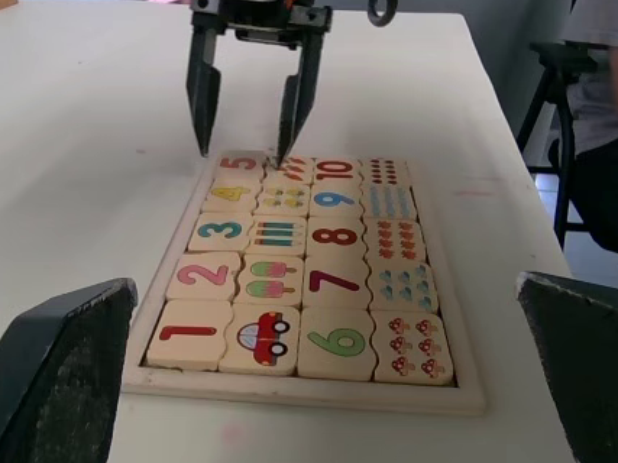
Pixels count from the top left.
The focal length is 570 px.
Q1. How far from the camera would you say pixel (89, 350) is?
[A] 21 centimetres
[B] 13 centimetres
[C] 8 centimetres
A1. [C]

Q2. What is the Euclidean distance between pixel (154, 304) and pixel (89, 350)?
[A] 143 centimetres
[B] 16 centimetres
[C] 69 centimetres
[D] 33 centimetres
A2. [B]

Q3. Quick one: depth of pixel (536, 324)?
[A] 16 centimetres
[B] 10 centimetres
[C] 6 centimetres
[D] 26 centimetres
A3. [B]

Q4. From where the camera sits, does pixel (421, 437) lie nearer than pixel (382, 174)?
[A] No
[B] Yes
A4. [B]

